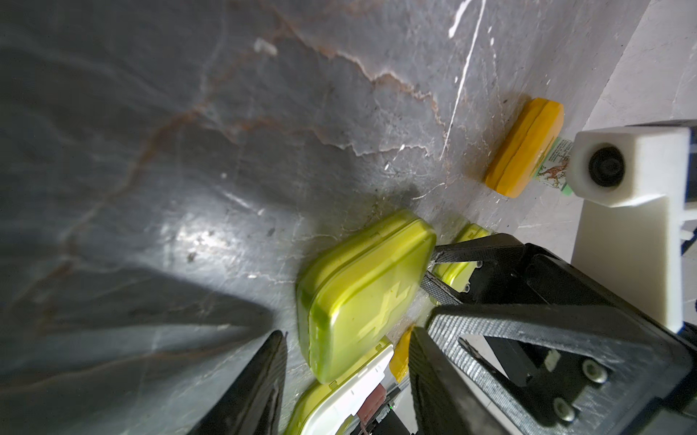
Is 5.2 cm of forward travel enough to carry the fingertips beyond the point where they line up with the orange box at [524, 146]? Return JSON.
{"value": false}

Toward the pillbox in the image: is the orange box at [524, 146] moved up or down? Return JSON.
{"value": "down"}

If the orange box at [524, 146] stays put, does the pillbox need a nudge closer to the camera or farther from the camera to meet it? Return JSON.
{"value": "farther"}

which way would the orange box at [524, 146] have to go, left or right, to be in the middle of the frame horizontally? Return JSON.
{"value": "left"}

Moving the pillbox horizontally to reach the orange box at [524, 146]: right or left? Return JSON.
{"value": "right"}

